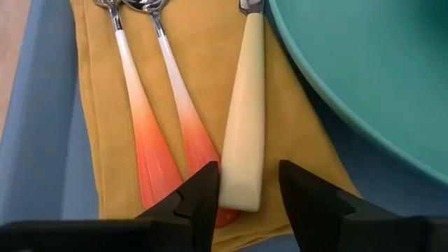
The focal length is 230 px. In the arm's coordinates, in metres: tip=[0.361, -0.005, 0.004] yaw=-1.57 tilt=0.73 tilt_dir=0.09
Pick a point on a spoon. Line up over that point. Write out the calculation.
Spoon: at (201, 152)
Spot straight below the gripper: (246, 167)
Error right in the picture ≈ -0.022 m
Error up in the picture ≈ 0.007 m
Picture right, in the arm's axes = (cos(yaw), sin(yaw)) = (cos(-1.57), sin(-1.57)) = (0.001, -1.000)
Picture up, in the arm's axes = (-sin(yaw), cos(yaw)) = (1.000, 0.001)
Move = error right × picture right + error up × picture up = -0.022 × (0.001, -1.000) + 0.007 × (1.000, 0.001) = (0.007, 0.022) m
Target = tip + move = (0.361, -0.005) + (0.007, 0.022) = (0.368, 0.017) m
Distance to move = √(0.007² + 0.022²) = 0.023 m
Lined up before moving (within 0.02 m)? 0.023 ≥ 0.02, so no
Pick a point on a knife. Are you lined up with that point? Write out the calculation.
Knife: at (243, 149)
Spot straight below the gripper: (246, 167)
Error right in the picture ≈ -0.002 m
Error up in the picture ≈ 0.007 m
Picture right, in the arm's axes = (cos(yaw), sin(yaw)) = (cos(-1.57), sin(-1.57)) = (0.001, -1.000)
Picture up, in the arm's axes = (-sin(yaw), cos(yaw)) = (1.000, 0.001)
Move = error right × picture right + error up × picture up = -0.002 × (0.001, -1.000) + 0.007 × (1.000, 0.001) = (0.007, 0.002) m
Target = tip + move = (0.361, -0.005) + (0.007, 0.002) = (0.368, -0.003) m
Distance to move = √(0.007² + 0.002²) = 0.007 m
Lined up (within 0.02 m)? 0.007 < 0.02, so yes
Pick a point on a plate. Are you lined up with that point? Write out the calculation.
Plate: at (367, 45)
Spot straight below the gripper: (246, 167)
Error right in the picture ≈ 0.068 m
Error up in the picture ≈ 0.066 m
Picture right, in the arm's axes = (cos(yaw), sin(yaw)) = (cos(-1.57), sin(-1.57)) = (0.001, -1.000)
Picture up, in the arm's axes = (-sin(yaw), cos(yaw)) = (1.000, 0.001)
Move = error right × picture right + error up × picture up = 0.068 × (0.001, -1.000) + 0.066 × (1.000, 0.001) = (0.066, -0.068) m
Target = tip + move = (0.361, -0.005) + (0.066, -0.068) = (0.427, -0.073) m
Distance to move = √(0.066² + (-0.068)²) = 0.095 m
Lined up (within 0.02 m)? 0.095 ≥ 0.02, so no
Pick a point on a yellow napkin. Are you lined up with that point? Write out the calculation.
Yellow napkin: at (203, 22)
Spot straight below the gripper: (246, 167)
Error right in the picture ≈ -0.024 m
Error up in the picture ≈ 0.091 m
Picture right, in the arm's axes = (cos(yaw), sin(yaw)) = (cos(-1.57), sin(-1.57)) = (0.001, -1.000)
Picture up, in the arm's axes = (-sin(yaw), cos(yaw)) = (1.000, 0.001)
Move = error right × picture right + error up × picture up = -0.024 × (0.001, -1.000) + 0.091 × (1.000, 0.001) = (0.091, 0.024) m
Target = tip + move = (0.361, -0.005) + (0.091, 0.024) = (0.452, 0.019) m
Distance to move = √(0.091² + 0.024²) = 0.094 m
Lined up (within 0.02 m)? 0.094 ≥ 0.02, so no
